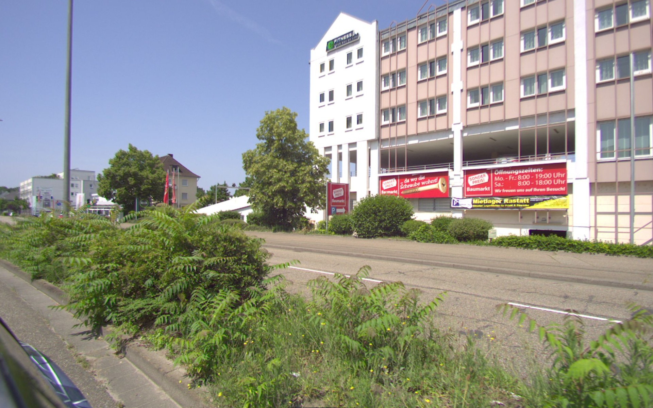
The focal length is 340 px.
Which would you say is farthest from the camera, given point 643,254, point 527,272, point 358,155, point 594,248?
point 358,155

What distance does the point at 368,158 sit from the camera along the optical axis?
1170 inches

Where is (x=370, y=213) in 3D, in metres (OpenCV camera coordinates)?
(2.64, 0.55, 18.21)

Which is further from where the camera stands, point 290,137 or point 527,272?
point 290,137

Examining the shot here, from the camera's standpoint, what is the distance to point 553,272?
8645 mm

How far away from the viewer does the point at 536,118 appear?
21348 mm

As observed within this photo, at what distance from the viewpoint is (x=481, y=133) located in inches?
960

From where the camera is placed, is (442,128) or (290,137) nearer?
(290,137)

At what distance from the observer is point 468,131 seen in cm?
2437

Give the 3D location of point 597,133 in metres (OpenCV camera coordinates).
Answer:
(15.67, -3.82, 19.25)

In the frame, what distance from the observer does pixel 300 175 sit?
923 inches

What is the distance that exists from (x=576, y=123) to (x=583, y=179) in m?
3.20

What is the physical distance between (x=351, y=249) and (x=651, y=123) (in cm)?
1770

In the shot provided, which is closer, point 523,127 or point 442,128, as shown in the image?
point 523,127

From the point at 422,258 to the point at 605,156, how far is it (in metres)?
15.6

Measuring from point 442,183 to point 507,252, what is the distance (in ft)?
44.6

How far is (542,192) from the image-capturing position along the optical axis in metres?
20.8

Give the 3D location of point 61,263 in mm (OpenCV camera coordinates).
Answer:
(-5053, 1140, 6592)

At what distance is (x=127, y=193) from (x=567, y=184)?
47870mm

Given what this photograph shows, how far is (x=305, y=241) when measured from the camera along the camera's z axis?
674 inches

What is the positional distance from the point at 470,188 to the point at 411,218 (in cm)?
754

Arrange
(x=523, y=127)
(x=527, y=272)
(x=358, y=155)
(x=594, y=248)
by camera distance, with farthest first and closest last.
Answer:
(x=358, y=155), (x=523, y=127), (x=594, y=248), (x=527, y=272)

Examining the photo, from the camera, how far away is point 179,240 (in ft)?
61.0
